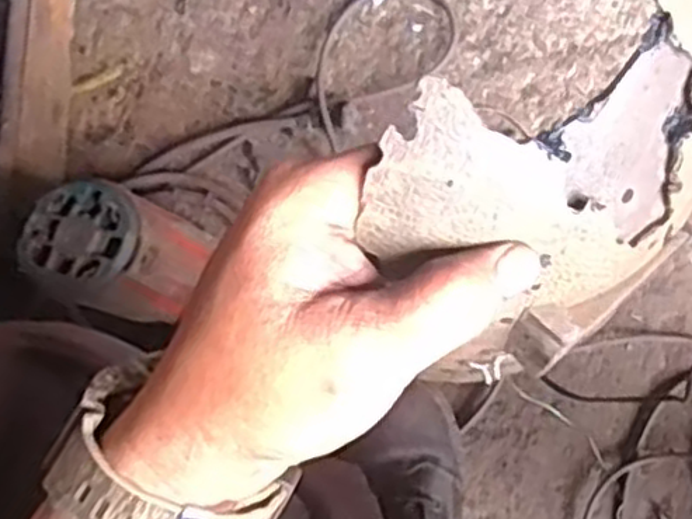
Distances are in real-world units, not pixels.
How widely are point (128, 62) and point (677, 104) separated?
31.21 inches

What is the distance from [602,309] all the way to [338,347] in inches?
4.46

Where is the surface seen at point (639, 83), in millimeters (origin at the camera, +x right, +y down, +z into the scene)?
(90, -54, 252)

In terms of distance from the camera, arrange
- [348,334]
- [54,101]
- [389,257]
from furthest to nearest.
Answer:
[54,101]
[389,257]
[348,334]

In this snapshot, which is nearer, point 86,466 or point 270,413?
point 270,413

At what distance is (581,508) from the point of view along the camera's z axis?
74.9 cm

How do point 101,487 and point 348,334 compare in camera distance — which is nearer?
point 348,334

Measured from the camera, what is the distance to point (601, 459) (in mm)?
755

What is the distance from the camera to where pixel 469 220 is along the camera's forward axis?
256 mm

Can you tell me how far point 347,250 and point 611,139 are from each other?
0.086 m

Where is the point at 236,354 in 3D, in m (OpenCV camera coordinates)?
(-0.028, 0.025, 0.258)

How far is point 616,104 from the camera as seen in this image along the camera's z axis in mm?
248

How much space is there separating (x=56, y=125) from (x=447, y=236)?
747 mm

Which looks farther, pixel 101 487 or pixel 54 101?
pixel 54 101

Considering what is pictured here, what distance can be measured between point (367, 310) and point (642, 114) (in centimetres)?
10.4

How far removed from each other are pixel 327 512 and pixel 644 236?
0.307 metres

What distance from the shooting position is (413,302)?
246 millimetres

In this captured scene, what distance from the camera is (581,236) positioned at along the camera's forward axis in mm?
264

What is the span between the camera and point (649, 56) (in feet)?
0.822

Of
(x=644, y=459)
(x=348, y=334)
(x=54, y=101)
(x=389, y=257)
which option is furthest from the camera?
(x=54, y=101)

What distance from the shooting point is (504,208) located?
0.828 feet

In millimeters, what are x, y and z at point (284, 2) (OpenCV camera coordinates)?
(-61, -273, 939)

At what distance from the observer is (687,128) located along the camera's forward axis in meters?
0.266
